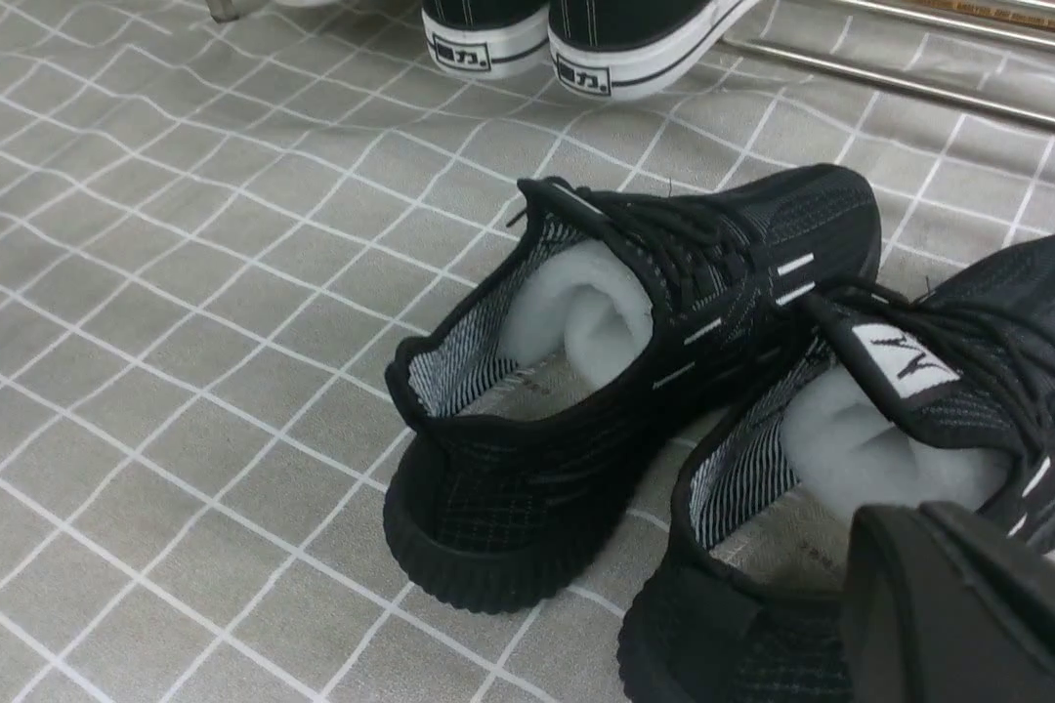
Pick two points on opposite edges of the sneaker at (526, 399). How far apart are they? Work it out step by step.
Actual span ≈ 20.3 cm
Edges: (387, 541), (735, 188)
Apparent span = √((735 − 387)² + (541 − 188)²) = 496 px
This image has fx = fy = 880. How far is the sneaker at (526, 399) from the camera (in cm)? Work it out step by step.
Depth = focal length × actual span ÷ apparent span = 880 × 20.3 ÷ 496 = 36.0 cm
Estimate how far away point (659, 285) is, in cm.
30.4
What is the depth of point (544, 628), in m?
0.322
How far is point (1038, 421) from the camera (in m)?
0.271
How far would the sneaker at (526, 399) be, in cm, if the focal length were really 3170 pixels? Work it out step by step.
Depth = focal length × actual span ÷ apparent span = 3170 × 20.3 ÷ 496 = 129.7 cm
